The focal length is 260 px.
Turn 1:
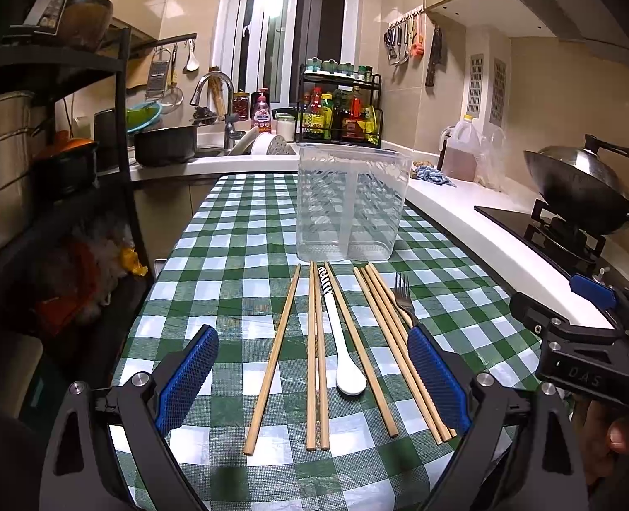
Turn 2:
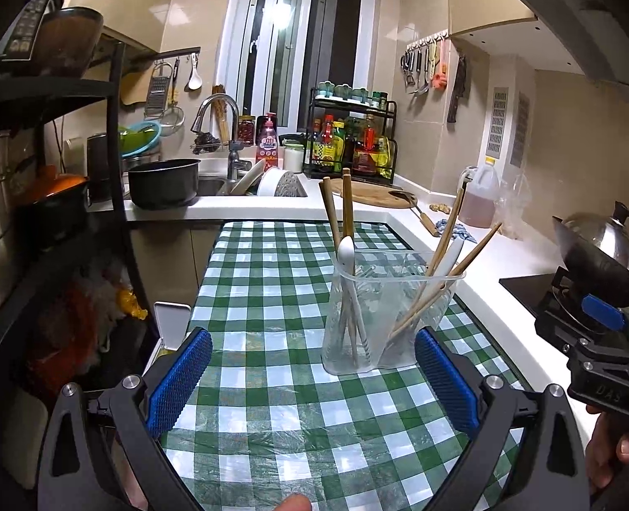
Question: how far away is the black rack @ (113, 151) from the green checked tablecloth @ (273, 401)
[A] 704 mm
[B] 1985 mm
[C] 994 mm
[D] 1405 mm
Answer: A

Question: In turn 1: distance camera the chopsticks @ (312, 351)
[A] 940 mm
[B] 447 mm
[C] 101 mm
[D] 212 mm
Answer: D

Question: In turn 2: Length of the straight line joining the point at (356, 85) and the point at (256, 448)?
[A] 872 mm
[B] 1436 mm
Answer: B

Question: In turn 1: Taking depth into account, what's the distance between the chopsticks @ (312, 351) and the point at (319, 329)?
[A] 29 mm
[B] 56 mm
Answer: A

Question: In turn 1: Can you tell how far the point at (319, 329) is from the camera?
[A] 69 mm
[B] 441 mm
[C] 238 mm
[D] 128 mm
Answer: C

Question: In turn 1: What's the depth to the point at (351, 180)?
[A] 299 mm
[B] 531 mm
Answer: A

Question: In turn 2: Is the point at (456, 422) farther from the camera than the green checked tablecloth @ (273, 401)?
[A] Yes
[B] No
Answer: B

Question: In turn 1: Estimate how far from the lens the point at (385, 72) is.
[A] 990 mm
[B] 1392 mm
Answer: A

